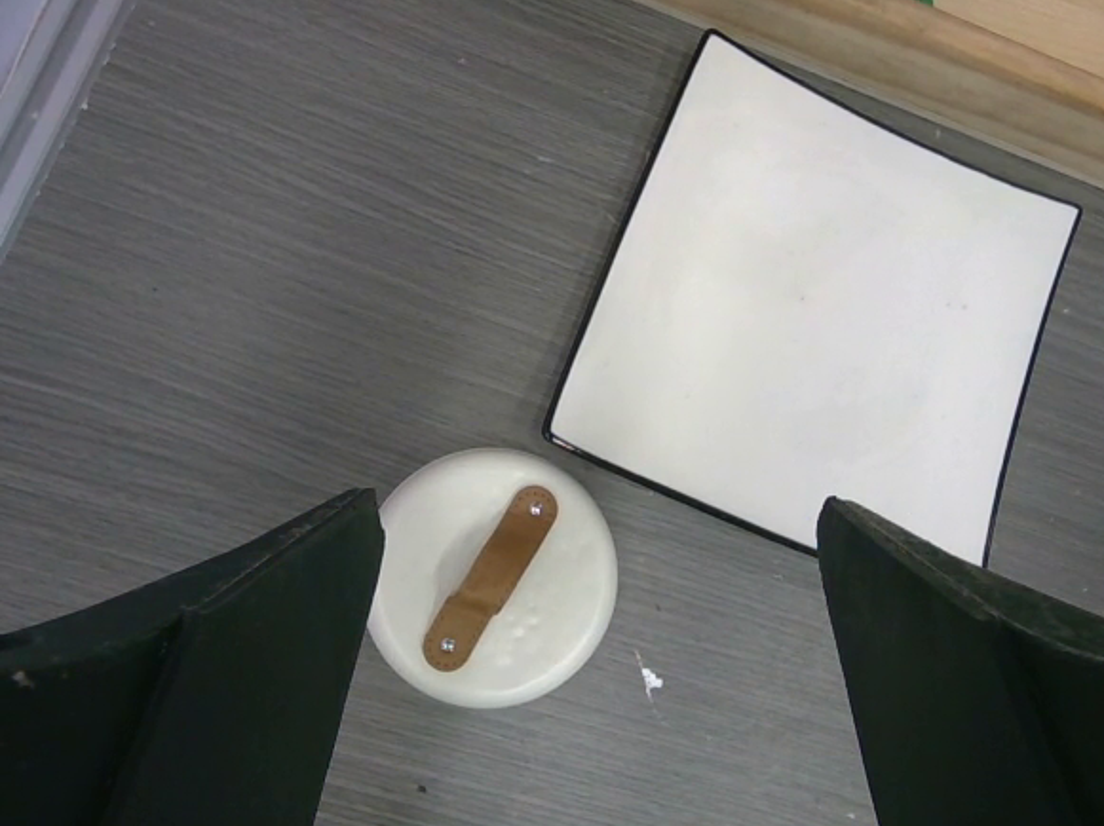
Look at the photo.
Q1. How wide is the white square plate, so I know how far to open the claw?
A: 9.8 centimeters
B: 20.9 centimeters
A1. B: 20.9 centimeters

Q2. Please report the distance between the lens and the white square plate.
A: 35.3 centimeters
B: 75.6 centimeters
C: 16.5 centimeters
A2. A: 35.3 centimeters

